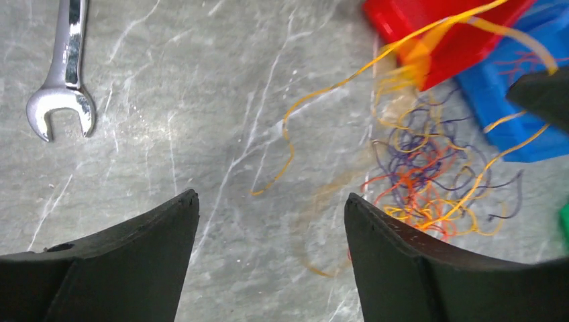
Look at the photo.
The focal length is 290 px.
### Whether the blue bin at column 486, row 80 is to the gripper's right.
Yes

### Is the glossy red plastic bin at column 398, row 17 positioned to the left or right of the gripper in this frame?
right

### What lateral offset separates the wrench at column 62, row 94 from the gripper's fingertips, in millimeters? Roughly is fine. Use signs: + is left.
183

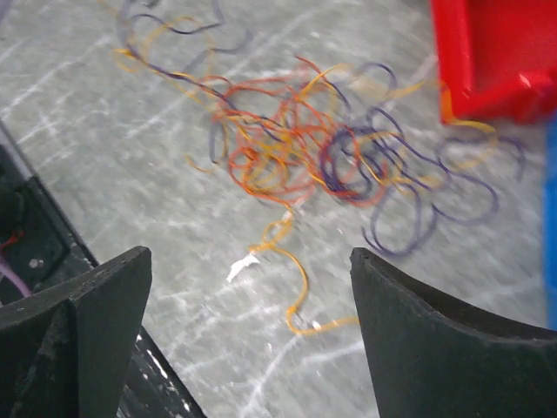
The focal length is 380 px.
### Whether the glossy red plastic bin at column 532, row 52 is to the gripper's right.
Yes

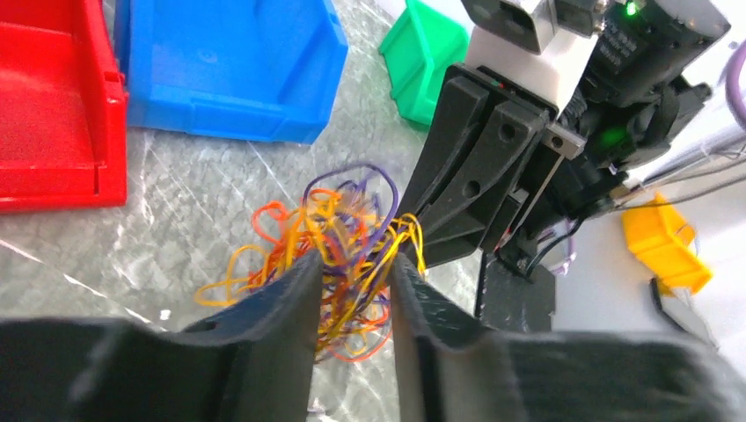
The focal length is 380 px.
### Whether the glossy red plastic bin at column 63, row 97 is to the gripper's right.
No

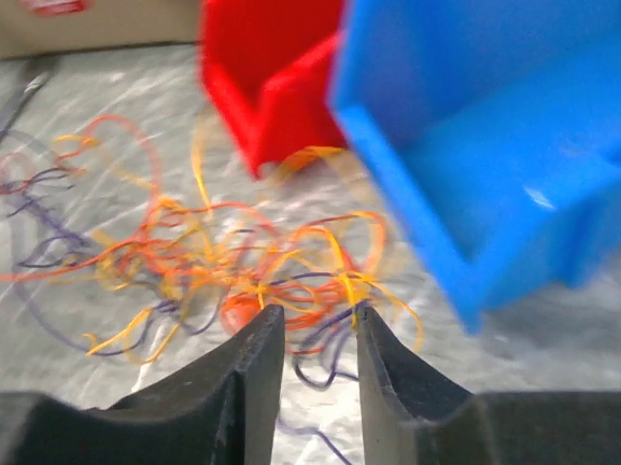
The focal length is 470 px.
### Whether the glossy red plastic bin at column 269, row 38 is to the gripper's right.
No

